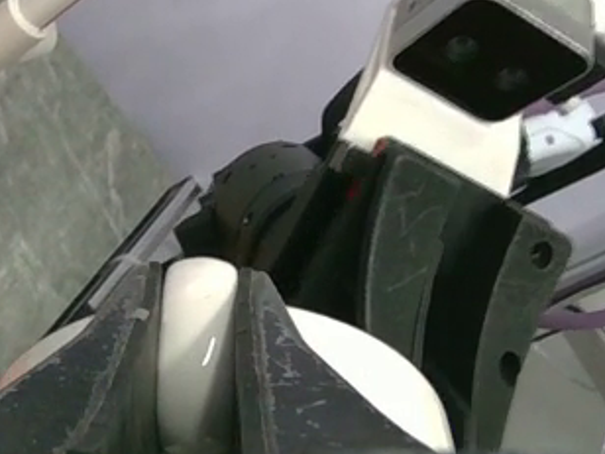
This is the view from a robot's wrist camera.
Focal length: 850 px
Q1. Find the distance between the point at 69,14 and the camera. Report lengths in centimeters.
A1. 88.4

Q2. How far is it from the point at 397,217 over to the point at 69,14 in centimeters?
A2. 75.3

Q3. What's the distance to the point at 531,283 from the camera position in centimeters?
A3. 23.7

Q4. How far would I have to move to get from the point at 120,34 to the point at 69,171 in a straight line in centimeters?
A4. 18.6

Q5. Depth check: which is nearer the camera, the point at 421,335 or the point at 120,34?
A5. point at 421,335

